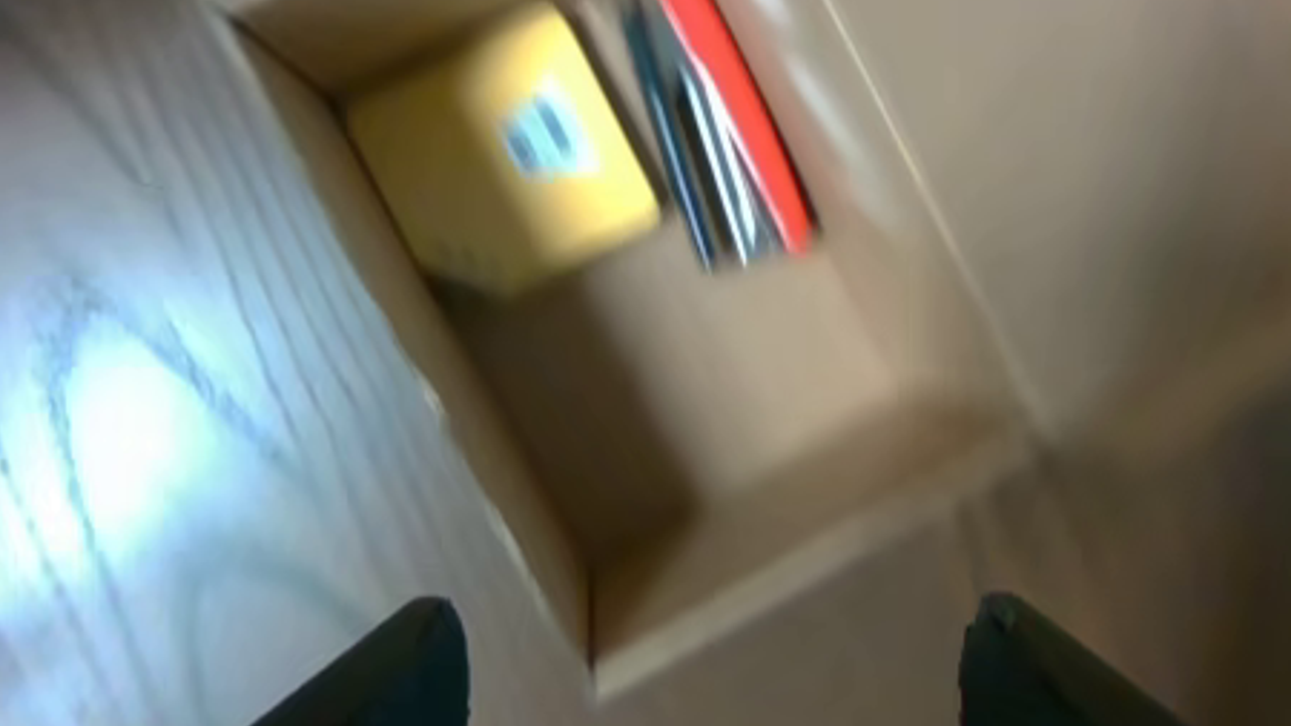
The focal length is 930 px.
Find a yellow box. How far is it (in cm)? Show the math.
Location: (489, 136)
Edges: (449, 59), (558, 271)
Apparent size = √((558 - 449)² + (271 - 59)²) = 238 px
True size ≈ 7.8 cm
Depth = focal length × true size / apparent size = 930 × 7.8 / 238 = 30.5 cm
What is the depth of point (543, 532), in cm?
27.9
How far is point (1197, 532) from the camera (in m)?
0.356
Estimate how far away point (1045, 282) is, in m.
0.242
